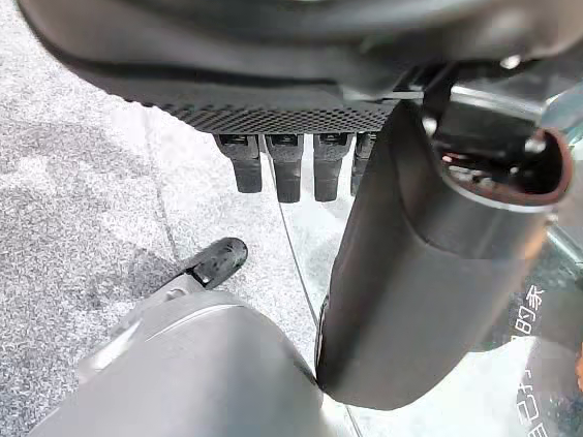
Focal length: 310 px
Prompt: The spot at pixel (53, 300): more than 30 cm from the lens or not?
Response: yes

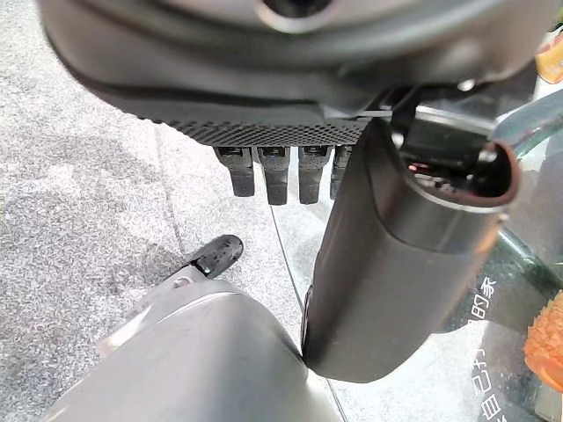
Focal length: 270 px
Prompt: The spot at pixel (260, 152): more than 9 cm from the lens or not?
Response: yes

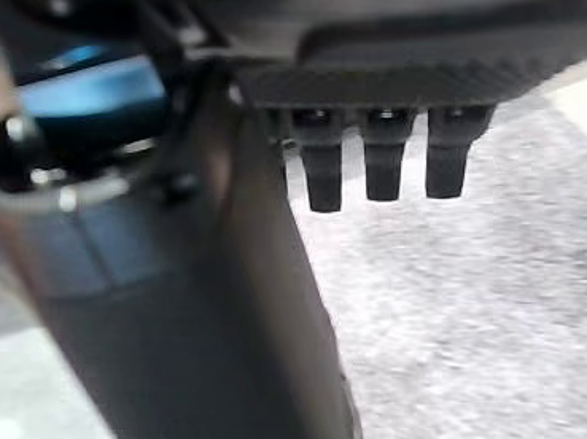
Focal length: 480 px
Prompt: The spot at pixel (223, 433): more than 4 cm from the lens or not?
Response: yes

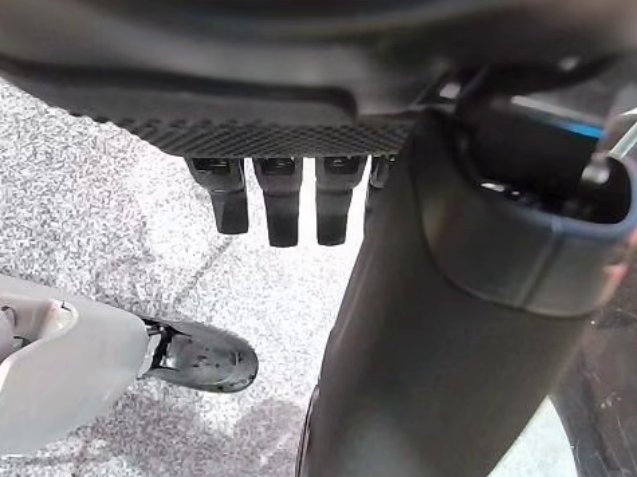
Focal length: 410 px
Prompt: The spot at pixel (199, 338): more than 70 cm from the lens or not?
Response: no

